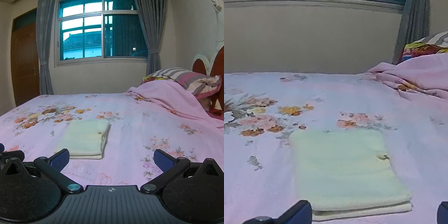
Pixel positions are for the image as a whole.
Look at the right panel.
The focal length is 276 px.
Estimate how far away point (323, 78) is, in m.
1.24
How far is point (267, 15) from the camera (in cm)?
177.6
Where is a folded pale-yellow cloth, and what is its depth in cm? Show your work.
Position in the image: (348, 173)
Endpoints: (293, 177), (392, 167)
Span in pixels = sqrt((392 - 293)^2 + (177 - 167)^2) = 100 px
Actual span ≈ 18.4 cm
Depth = focal length * actual span / span in pixels = 276 * 18.4 / 100 = 50.8 cm
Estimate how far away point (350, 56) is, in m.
2.03
